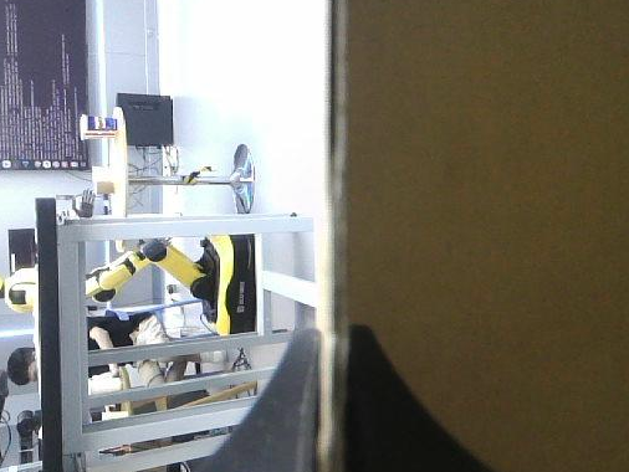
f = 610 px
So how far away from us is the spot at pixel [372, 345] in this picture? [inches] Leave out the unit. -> 4.2
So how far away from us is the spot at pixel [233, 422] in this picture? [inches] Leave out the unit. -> 80.1
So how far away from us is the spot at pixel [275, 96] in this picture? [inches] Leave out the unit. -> 133.5
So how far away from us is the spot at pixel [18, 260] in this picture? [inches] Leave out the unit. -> 200.0
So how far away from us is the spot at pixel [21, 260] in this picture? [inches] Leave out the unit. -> 200.8
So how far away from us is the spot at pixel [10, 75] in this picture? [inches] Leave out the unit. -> 206.3
